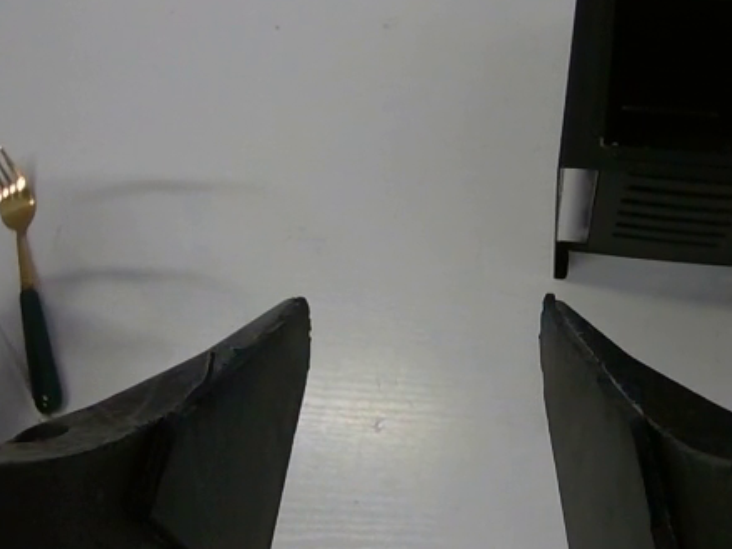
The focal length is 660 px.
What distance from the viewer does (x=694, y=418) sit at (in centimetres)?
8.0

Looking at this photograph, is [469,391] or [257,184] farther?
[257,184]

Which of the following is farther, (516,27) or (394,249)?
(516,27)

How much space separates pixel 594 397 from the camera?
91 millimetres

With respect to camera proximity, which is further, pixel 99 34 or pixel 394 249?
pixel 99 34

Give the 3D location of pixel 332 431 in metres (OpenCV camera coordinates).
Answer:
(-0.017, 0.084, 0.364)

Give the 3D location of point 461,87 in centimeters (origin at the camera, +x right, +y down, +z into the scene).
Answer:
(6.2, -12.2, 41.9)

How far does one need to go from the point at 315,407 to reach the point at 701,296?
21.8 centimetres

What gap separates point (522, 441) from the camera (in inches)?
13.24

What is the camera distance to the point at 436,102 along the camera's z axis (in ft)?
1.376

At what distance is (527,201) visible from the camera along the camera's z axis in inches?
14.99

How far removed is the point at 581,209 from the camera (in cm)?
30.9

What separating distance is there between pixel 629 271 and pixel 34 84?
0.446 meters

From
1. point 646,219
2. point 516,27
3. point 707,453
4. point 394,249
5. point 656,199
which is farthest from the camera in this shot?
point 516,27

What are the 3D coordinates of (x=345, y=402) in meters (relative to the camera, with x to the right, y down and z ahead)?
(-0.010, 0.070, 0.367)

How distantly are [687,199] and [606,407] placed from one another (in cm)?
20.8

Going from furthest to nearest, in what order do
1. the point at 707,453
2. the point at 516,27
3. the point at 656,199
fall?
the point at 516,27
the point at 656,199
the point at 707,453

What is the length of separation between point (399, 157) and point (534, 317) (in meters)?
0.133

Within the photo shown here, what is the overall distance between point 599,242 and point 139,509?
0.981 ft

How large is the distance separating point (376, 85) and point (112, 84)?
198 millimetres

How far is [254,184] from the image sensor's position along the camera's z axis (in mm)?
431

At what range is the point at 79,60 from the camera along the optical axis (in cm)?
50.8

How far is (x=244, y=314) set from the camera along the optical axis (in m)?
0.401
